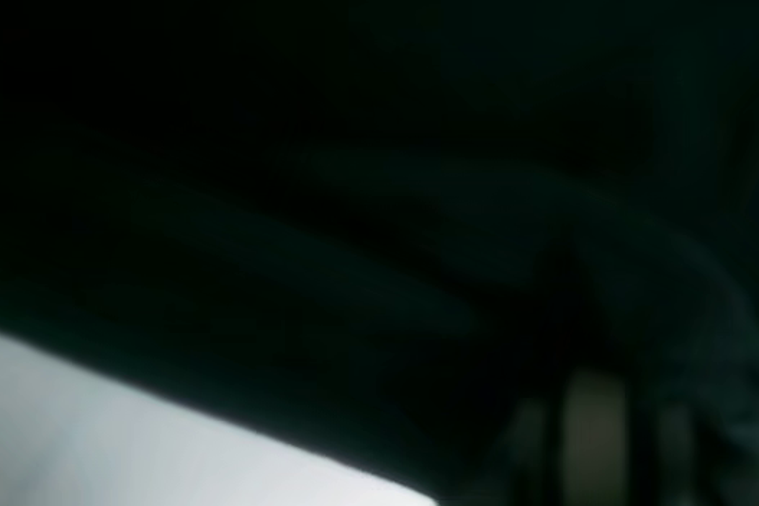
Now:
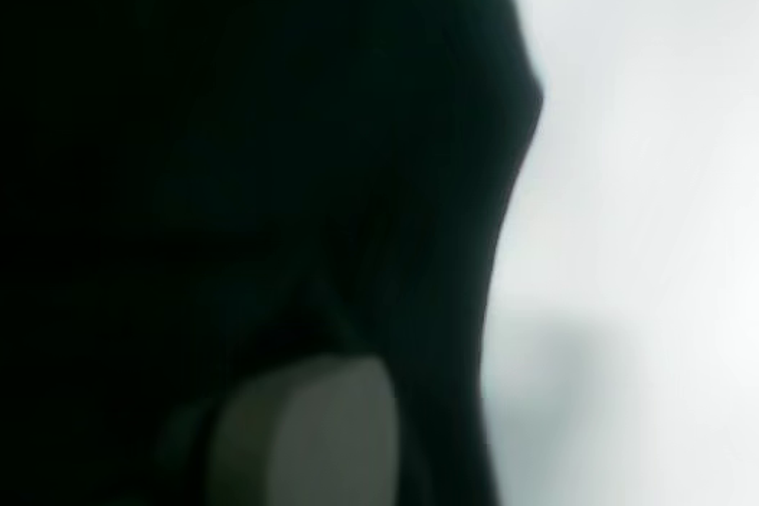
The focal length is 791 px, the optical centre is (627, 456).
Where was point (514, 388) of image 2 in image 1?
out of view
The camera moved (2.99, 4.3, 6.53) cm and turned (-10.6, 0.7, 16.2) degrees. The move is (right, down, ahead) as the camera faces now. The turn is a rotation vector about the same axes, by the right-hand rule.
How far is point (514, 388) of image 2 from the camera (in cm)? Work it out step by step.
In image 1: out of view, so can't triangulate
Depth by eye ≈ 20.7 cm
